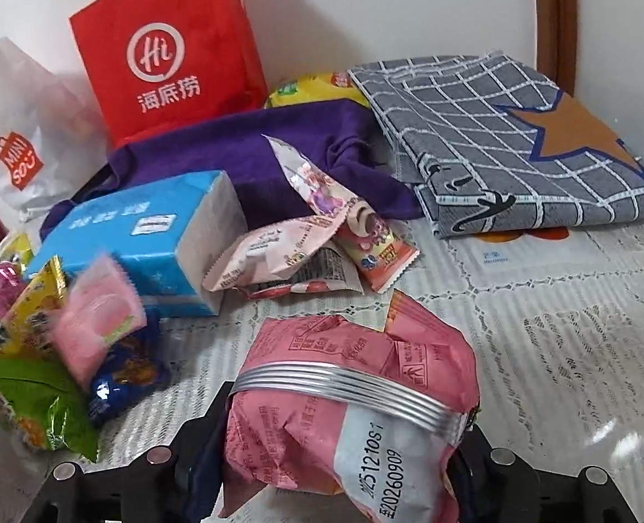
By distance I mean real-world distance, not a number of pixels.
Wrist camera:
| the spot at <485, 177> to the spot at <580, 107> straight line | 10 inches. |
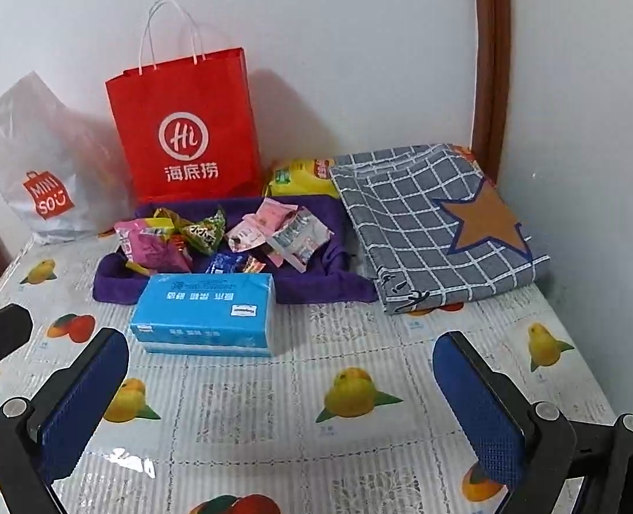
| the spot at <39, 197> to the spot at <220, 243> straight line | 14 inches. |
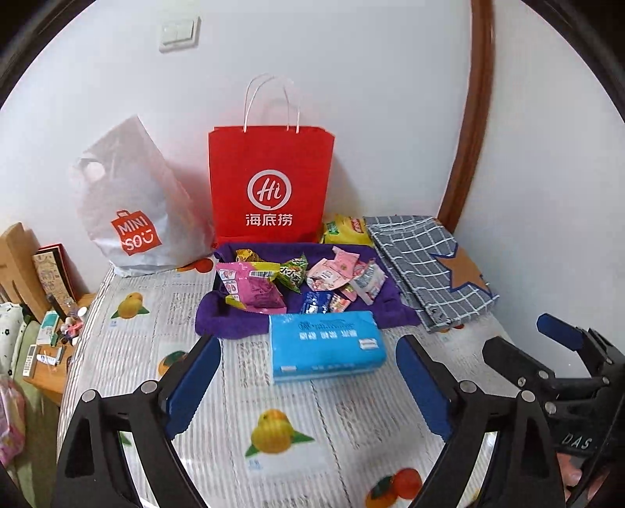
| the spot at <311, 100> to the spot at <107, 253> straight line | 22 inches. |
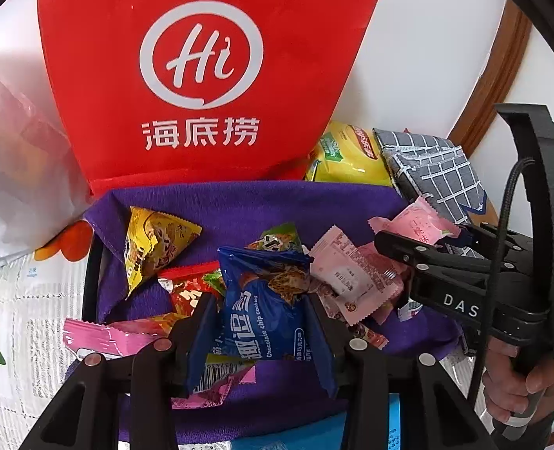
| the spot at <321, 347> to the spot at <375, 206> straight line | 9 inches. |
